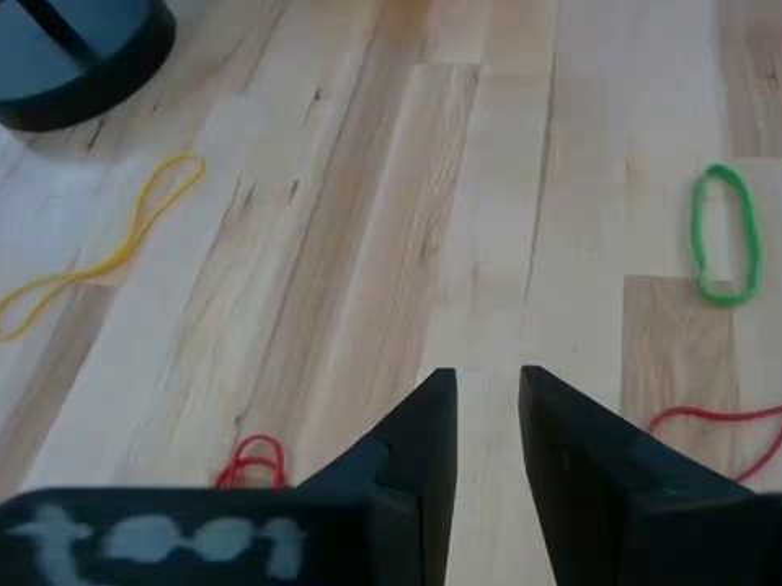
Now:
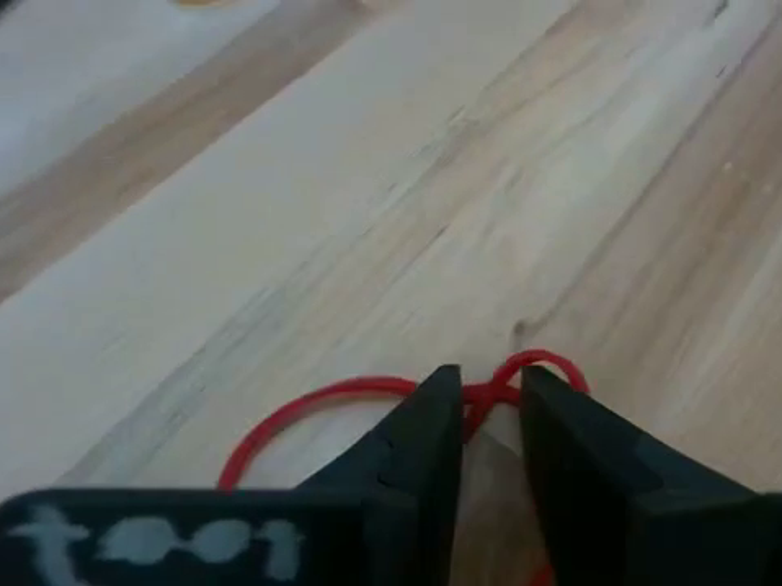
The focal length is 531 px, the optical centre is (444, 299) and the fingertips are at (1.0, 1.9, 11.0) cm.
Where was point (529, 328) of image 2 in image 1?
[241, 417]
